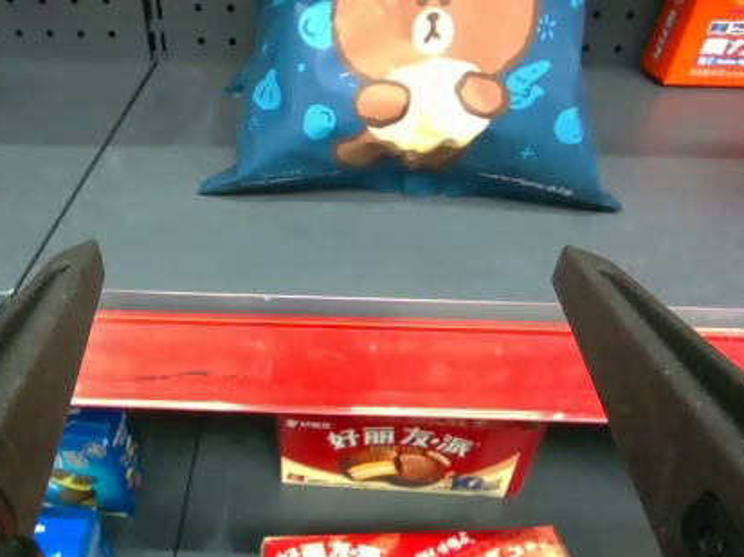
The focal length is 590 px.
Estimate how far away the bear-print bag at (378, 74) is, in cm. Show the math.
Physical span ~ 16.4 cm
Opposite edges: (243, 69), (583, 82)
Apparent span = sqrt((583 - 243)**2 + (82 - 69)**2) = 340 px
Distance from the camera = focal length * physical span / apparent span = 590 * 16.4 / 340 = 28.5 cm
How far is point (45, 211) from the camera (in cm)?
29.7
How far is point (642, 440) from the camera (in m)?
0.094
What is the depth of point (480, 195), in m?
0.312
